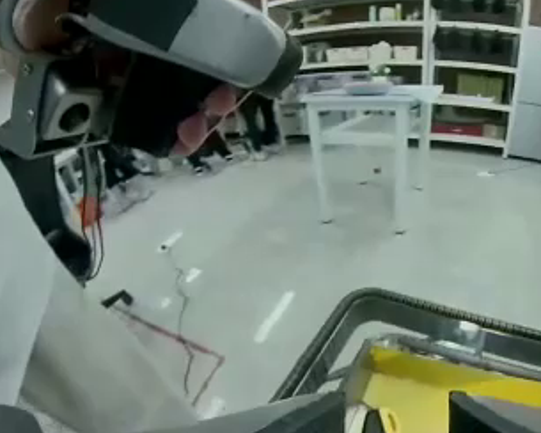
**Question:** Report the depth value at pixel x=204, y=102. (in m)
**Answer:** Depth: 0.133 m.

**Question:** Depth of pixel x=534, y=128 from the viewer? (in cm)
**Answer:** 196.3 cm or so.

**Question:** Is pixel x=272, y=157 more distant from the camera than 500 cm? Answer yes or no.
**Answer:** No

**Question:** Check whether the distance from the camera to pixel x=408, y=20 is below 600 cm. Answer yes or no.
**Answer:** Yes

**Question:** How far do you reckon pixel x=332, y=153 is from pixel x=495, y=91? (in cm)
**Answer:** ~206.4 cm

